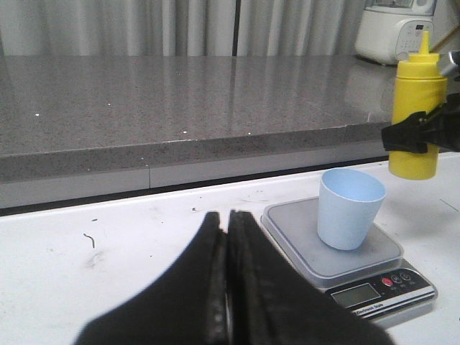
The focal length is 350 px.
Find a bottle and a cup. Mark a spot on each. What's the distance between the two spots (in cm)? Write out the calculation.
Bottle: at (420, 88), depth ≈ 45.9 cm
Cup: at (346, 190), depth ≈ 45.3 cm
Difference in the image plane ≈ 16.4 cm
Depth difference = 45.9 - 45.3 = 0.6 cm
Total distance = √(difference in the image plane² + depth difference²) = √(16.4² + 0.6²) = 16.4 cm
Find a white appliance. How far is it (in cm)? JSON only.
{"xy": [393, 24], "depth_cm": 113.6}
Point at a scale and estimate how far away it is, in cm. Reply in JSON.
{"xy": [369, 279], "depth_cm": 42.1}
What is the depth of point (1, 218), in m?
0.513
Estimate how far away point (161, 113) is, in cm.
66.7
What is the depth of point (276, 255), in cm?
8.9
